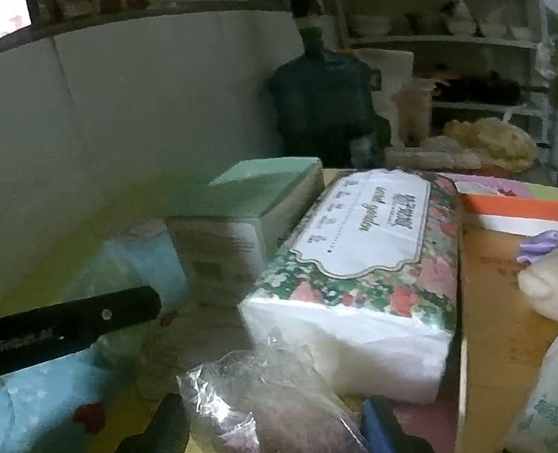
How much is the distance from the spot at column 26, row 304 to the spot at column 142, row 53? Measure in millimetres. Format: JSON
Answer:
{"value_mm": 422}
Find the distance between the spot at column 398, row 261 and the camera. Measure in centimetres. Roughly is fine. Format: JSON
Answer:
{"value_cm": 14}
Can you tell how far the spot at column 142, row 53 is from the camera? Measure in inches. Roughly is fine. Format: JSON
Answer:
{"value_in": 21}
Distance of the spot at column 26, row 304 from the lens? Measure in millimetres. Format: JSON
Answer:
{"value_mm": 300}
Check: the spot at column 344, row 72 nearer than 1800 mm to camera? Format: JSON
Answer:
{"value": true}
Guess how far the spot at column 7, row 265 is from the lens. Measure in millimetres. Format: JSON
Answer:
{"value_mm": 334}
